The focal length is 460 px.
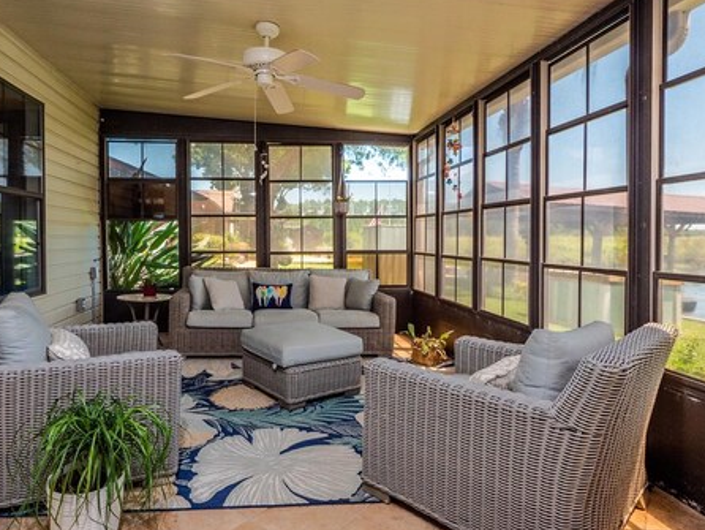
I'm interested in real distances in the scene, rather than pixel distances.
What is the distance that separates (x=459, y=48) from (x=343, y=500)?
3.07 m

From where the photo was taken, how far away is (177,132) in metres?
5.43

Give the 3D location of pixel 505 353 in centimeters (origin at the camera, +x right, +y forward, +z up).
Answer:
(76, 243, -45)

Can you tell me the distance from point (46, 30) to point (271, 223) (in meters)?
3.13

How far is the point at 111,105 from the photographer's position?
16.7 ft

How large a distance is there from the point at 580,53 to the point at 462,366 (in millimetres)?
2190

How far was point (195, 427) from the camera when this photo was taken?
110 inches

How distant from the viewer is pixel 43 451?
154cm

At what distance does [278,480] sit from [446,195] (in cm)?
359

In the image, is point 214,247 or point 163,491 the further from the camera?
point 214,247

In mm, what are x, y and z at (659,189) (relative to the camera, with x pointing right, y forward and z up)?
(1579, 2553, 400)

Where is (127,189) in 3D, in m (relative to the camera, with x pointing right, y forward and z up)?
(-2.81, 5.37, 0.95)

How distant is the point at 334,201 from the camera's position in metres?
5.92

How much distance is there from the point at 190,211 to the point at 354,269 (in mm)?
2183

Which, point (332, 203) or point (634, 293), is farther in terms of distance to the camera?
point (332, 203)

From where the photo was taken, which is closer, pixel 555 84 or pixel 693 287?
pixel 693 287

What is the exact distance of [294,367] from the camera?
319 cm

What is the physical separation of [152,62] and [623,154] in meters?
3.63

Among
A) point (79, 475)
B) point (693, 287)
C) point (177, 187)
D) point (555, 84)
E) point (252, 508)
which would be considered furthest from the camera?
point (177, 187)

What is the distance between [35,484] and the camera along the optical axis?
1596mm

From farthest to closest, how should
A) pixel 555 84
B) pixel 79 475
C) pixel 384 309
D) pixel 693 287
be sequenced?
1. pixel 384 309
2. pixel 555 84
3. pixel 693 287
4. pixel 79 475

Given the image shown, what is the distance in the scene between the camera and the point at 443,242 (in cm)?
510

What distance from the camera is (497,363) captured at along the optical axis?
7.27 ft
